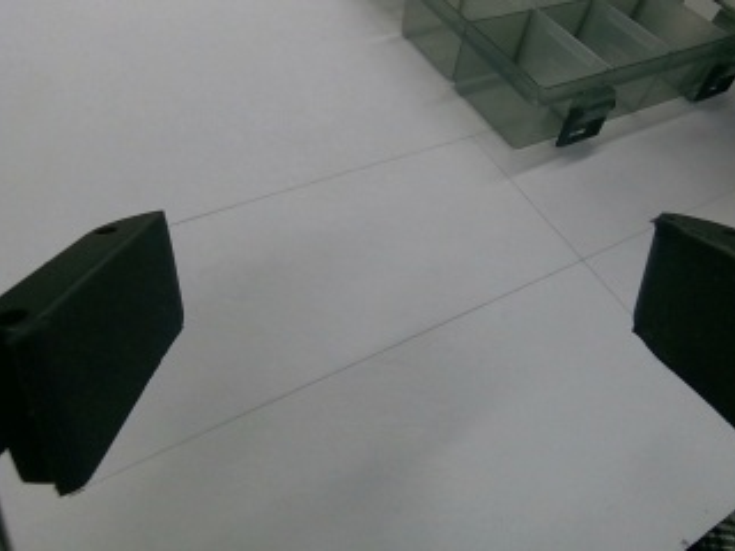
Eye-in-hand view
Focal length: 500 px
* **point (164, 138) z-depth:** 248mm
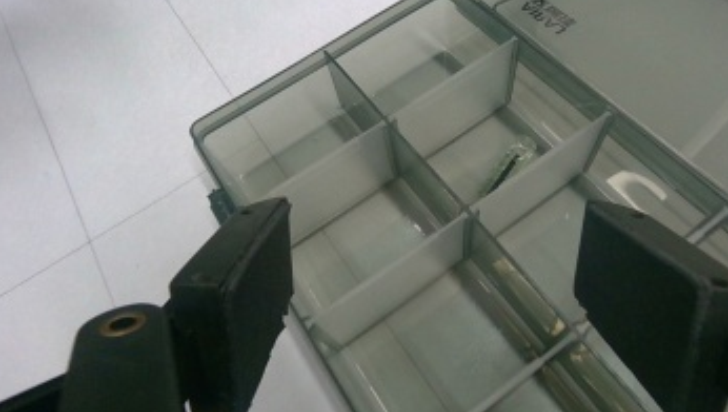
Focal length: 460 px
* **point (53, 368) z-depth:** 194mm
